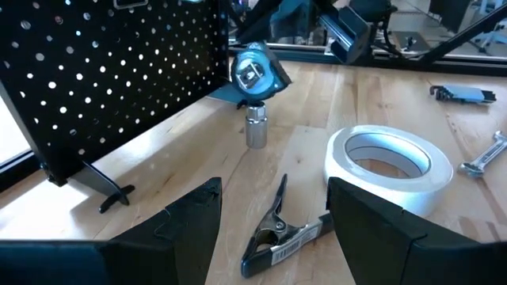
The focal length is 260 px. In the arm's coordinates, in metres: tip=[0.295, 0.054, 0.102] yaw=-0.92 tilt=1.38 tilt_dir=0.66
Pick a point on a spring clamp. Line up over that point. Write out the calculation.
Spring clamp: pixel (281, 231)
Where the gripper would land: below the image
Gap right in the image ~ 0.007 m
Gap up in the image ~ 0.051 m
Image right, in the arm's axes = (cos(yaw), sin(yaw)) = (cos(-0.92), sin(-0.92)) = (0.606, -0.796)
Image up, in the arm's axes = (-sin(yaw), cos(yaw)) = (0.796, 0.606)
Move = gap right * image right + gap up * image up = 0.007 * (0.606, -0.796) + 0.051 * (0.796, 0.606) = (0.045, 0.025) m
Target = tip + move = (0.295, 0.054) + (0.045, 0.025) = (0.340, 0.079) m
Length of the move = sqrt(0.045**2 + 0.025**2) = 0.051 m
Lined up before the move (within 0.02 m)? 0.051 >= 0.02, so no
